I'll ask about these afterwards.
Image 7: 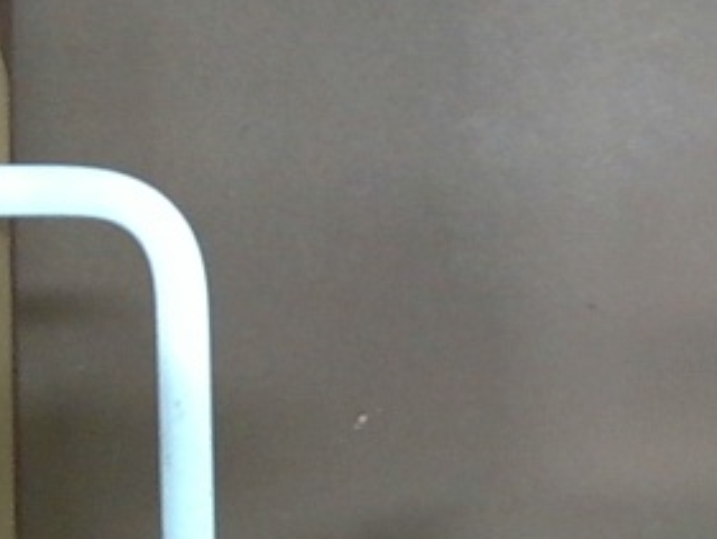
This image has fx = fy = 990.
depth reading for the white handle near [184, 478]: 0.15 meters
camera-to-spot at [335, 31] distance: 0.30 meters
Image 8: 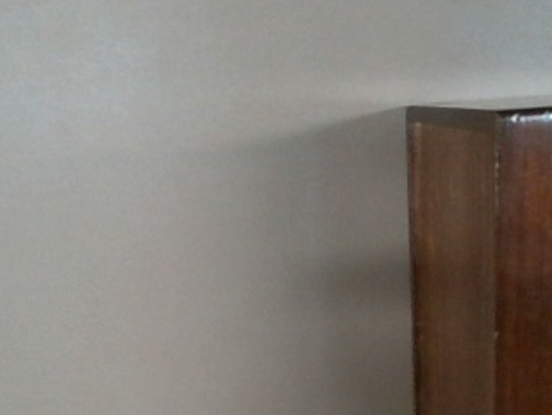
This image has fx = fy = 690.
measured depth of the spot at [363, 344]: 0.58 meters
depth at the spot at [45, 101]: 0.54 meters
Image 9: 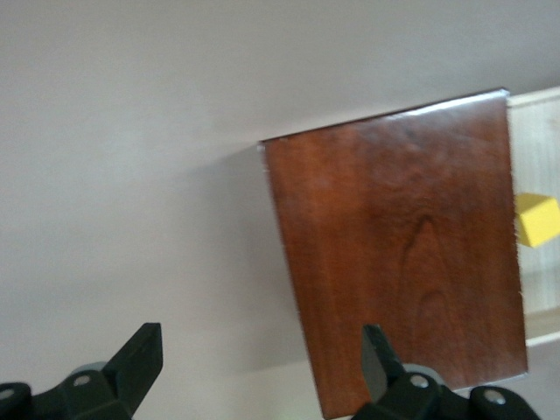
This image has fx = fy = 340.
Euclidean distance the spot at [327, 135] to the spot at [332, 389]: 0.30 meters
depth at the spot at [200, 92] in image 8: 0.55 meters
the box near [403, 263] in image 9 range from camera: 0.38 meters
